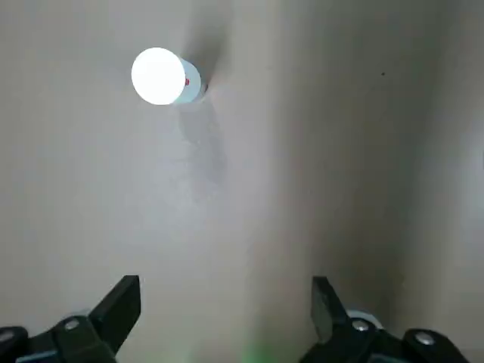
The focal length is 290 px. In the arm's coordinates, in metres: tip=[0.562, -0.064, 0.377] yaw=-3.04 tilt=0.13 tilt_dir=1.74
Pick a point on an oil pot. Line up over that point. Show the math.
Oil pot: at (160, 75)
Where the gripper would land: (240, 159)
Error right in the picture ≈ -0.082 m
Error up in the picture ≈ 0.125 m
Picture right, in the arm's axes = (cos(yaw), sin(yaw)) = (cos(-3.04), sin(-3.04)) = (-0.995, -0.101)
Picture up, in the arm's axes = (-sin(yaw), cos(yaw)) = (0.101, -0.995)
Move = error right * picture right + error up * picture up = -0.082 * (-0.995, -0.101) + 0.125 * (0.101, -0.995) = (0.094, -0.116) m
Target = tip + move = (0.562, -0.064) + (0.094, -0.116) = (0.656, -0.180) m
Distance to move = sqrt(0.094^2 + (-0.116)^2) = 0.149 m
Already lined up (within 0.02 m)? 0.149 >= 0.02, so no
